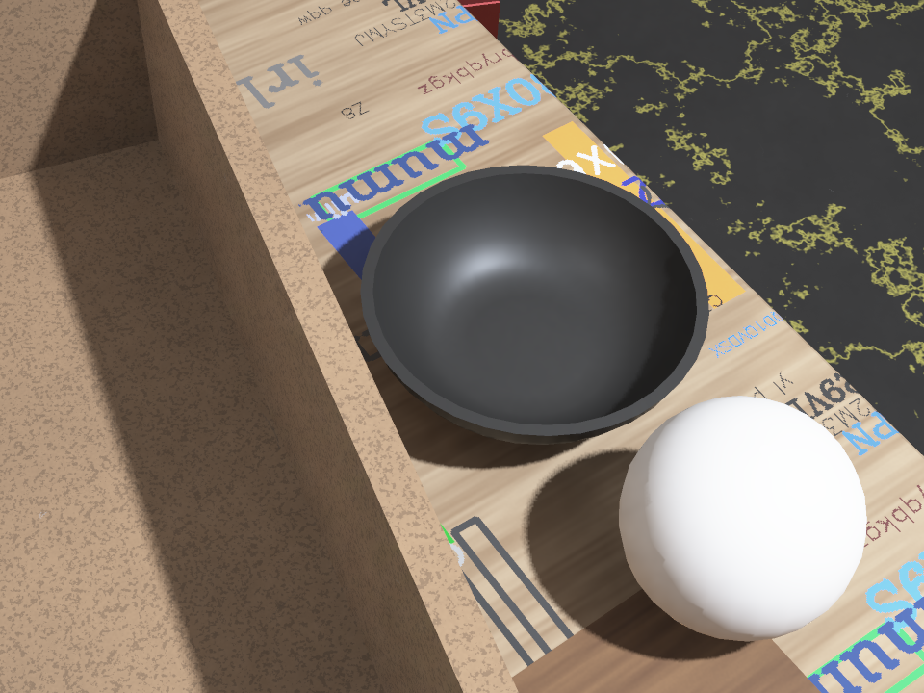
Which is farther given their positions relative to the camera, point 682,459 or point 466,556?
point 466,556

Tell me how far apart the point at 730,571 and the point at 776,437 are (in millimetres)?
29

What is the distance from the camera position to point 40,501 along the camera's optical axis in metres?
0.354

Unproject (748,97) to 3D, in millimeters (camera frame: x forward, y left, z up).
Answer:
(1684, -316, 275)

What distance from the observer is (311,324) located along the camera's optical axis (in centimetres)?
29.8

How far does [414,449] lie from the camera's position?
1.217ft

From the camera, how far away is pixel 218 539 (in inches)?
13.77

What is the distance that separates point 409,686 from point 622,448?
10.0cm

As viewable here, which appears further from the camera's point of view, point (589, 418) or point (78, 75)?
point (78, 75)

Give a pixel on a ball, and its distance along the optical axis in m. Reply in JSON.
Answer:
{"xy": [742, 518], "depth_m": 0.306}

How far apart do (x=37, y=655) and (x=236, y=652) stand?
1.69 inches

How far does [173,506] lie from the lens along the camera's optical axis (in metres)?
0.355

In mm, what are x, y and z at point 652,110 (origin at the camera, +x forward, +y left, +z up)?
(1665, -208, 258)

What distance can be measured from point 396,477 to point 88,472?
0.367 feet

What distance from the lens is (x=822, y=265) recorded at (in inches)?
60.62

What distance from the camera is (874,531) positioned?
36.3 cm

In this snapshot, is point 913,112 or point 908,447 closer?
point 908,447

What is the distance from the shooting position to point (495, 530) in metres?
0.358
